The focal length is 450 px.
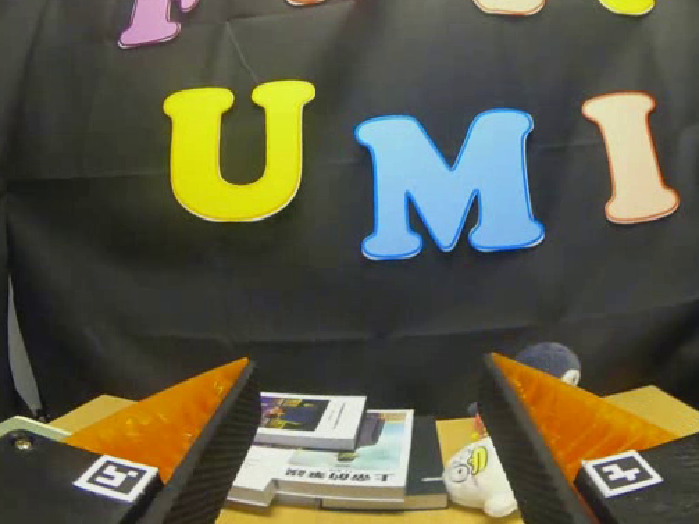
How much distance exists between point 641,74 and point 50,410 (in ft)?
5.861

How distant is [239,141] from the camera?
896 mm

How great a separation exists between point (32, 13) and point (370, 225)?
1.176m

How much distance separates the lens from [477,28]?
2.664ft

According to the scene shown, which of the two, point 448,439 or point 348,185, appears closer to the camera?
point 448,439

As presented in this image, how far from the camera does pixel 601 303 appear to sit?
2.675ft

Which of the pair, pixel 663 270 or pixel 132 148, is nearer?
pixel 663 270

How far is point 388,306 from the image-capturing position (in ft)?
2.931

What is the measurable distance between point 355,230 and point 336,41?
46.2 cm

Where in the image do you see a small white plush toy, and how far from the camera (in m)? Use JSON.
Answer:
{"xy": [482, 478], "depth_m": 0.475}

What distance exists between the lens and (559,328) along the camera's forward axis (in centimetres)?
83.6

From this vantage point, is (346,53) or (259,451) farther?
(346,53)

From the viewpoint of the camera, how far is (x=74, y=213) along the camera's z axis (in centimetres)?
94.9

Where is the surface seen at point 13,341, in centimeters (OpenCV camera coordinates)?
(-91.7, 30.0, 99.0)

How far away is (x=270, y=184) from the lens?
896 mm

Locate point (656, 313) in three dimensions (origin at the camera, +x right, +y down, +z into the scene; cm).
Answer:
(62.6, 15.2, 78.9)

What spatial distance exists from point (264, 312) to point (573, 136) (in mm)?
747

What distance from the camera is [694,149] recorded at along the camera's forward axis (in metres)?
0.753
